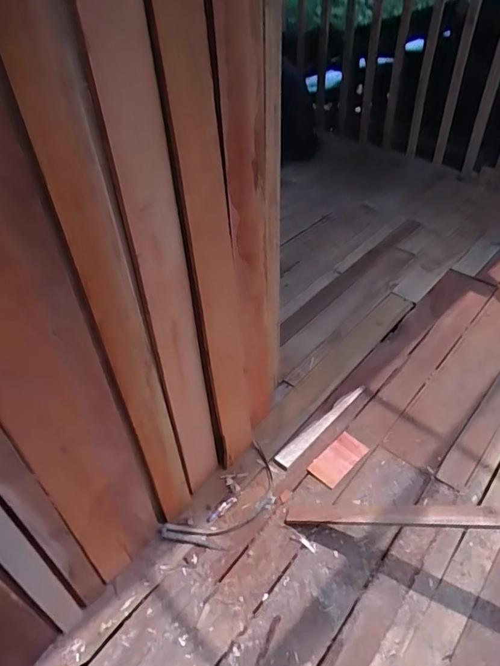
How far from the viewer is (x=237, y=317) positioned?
1366 millimetres

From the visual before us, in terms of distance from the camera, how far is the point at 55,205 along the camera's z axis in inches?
30.59

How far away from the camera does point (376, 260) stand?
2.234 metres

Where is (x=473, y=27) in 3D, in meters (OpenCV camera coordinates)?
(0.936, -1.279, 1.929)

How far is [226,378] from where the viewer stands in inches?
59.60

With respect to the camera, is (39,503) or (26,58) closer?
(26,58)

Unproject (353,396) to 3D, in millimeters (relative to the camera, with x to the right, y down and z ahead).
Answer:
(383, 234, 1700)

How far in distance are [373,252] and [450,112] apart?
75.3 cm

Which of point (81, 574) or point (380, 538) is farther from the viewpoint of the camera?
point (380, 538)

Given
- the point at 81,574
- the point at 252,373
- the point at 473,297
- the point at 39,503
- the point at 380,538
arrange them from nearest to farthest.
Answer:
the point at 39,503, the point at 81,574, the point at 380,538, the point at 252,373, the point at 473,297

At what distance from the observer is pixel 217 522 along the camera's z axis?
4.635ft

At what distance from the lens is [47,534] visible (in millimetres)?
1020

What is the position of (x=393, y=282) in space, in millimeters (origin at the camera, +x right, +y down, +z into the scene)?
(649, -227, 2084)

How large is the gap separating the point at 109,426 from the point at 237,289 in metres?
0.515

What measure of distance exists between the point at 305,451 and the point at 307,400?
0.676 feet

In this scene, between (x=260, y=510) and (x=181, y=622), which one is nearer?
(x=181, y=622)

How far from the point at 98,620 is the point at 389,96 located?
8.535 ft

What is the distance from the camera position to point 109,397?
1001 millimetres

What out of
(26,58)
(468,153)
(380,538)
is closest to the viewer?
(26,58)

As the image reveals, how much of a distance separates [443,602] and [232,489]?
0.656 m

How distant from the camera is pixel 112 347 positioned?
954 mm

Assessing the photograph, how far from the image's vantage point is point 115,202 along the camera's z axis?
83.7 centimetres

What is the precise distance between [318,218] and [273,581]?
1.908 meters
